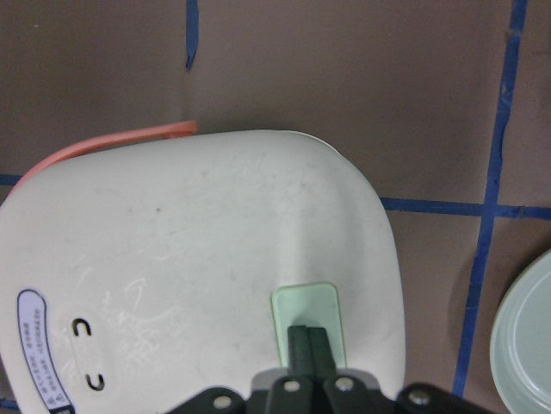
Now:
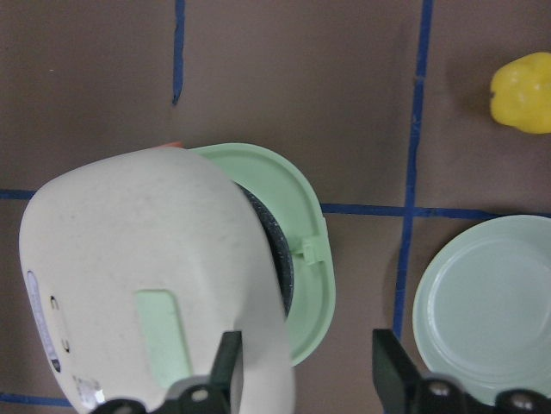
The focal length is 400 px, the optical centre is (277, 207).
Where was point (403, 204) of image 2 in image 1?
[482, 201]
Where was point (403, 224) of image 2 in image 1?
[480, 226]
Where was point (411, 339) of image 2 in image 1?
[485, 366]
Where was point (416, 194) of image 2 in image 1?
[500, 188]
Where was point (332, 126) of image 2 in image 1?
[393, 97]
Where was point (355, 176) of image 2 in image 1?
[420, 163]
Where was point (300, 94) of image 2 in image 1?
[351, 54]
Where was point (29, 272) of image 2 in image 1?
moved
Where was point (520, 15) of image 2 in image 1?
out of view
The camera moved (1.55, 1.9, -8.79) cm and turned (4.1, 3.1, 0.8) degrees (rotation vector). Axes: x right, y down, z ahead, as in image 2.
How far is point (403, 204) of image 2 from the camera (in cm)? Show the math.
Same point in image 1: (482, 201)
Lens distortion: small
Without the rotation = (482, 201) rotated by (-4.1, -3.1, -0.8) degrees = (456, 227)
Parallax in x = 456 - 403 = 53 px
Pixels from centre = 456 - 277 = 179 px
Depth = (focal length * move right - pixels from centre * move ahead) / parallax = (400 * 1.55 - 179 * (-8.79)) / 53 = (620 - (-1573.41)) / 53 = 2193.41 / 53 = 41.4 cm
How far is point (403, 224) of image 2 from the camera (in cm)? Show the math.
Same point in image 1: (480, 226)
Lens distortion: small
Without the rotation = (480, 226) rotated by (-4.1, -3.1, -0.8) degrees = (455, 251)
Parallax in x = 455 - 403 = 52 px
Pixels from centre = 455 - 277 = 178 px
Depth = (focal length * move right - pixels from centre * move ahead) / parallax = (400 * 1.55 - 178 * (-8.79)) / 52 = (620 - (-1564.62)) / 52 = 2184.62 / 52 = 42.0 cm
